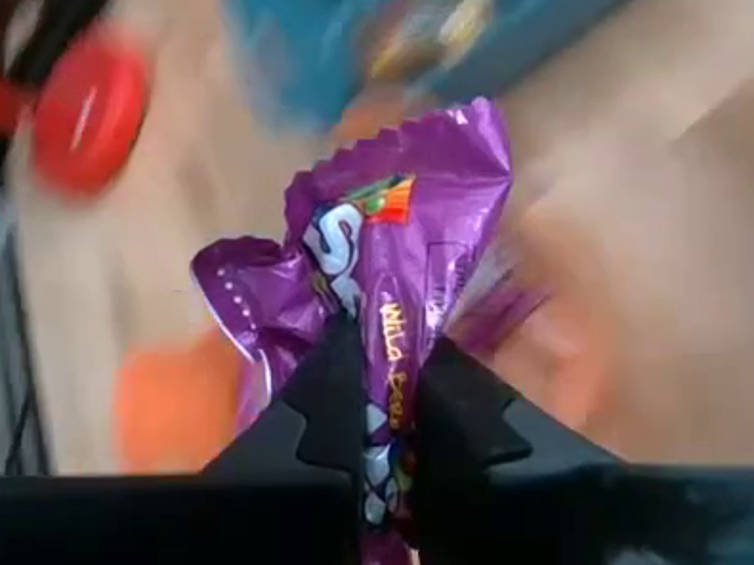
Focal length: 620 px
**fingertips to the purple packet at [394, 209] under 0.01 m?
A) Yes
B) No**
B

